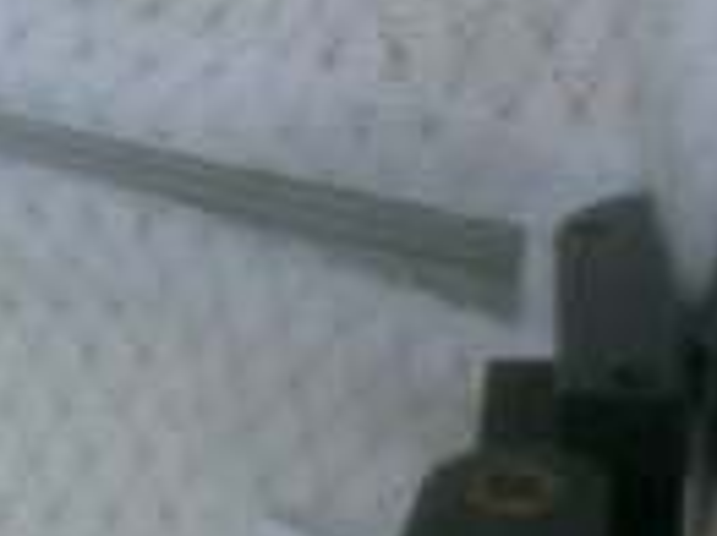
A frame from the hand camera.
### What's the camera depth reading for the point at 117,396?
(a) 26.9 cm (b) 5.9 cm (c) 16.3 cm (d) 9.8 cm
(c)

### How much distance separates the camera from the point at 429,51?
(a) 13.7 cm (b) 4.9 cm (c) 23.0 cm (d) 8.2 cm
(a)

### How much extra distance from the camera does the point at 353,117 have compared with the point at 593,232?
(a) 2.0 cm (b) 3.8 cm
(b)

